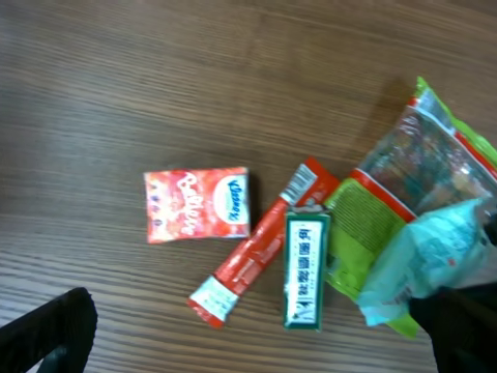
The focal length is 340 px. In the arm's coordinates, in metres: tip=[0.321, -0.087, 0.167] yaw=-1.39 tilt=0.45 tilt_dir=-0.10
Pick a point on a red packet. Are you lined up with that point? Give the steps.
Red packet: pixel (197, 205)
Where the gripper would land: (234, 227)
Gap right in the picture ≈ -0.027 m
Gap up in the picture ≈ 0.017 m
Picture right, in the arm's axes = (cos(yaw), sin(yaw)) = (cos(-1.39), sin(-1.39)) = (0.180, -0.984)
Picture up, in the arm's axes = (-sin(yaw), cos(yaw)) = (0.984, 0.180)
Move = gap right · picture right + gap up · picture up = -0.027 · (0.180, -0.984) + 0.017 · (0.984, 0.180) = (0.012, 0.030) m
New position = tip + move = (0.321, -0.087) + (0.012, 0.030) = (0.333, -0.057) m
Length of the move = √(0.012² + 0.030²) = 0.032 m
Lined up (within 0.02 m)? 0.032 ≥ 0.02, so no
